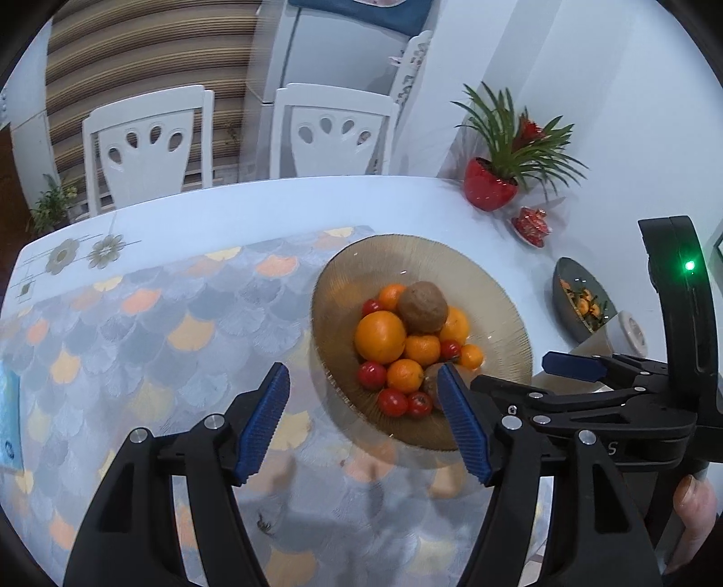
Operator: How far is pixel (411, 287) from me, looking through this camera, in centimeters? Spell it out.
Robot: thirty-one centimetres
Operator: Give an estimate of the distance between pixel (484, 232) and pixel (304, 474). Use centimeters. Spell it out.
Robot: sixty-one centimetres
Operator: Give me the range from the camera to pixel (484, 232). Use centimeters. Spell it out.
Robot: sixty-one centimetres
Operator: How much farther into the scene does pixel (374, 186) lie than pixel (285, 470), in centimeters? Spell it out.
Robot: thirty-seven centimetres
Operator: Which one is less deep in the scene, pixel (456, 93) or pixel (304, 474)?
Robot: pixel (304, 474)
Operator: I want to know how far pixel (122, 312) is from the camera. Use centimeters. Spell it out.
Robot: twenty-five centimetres
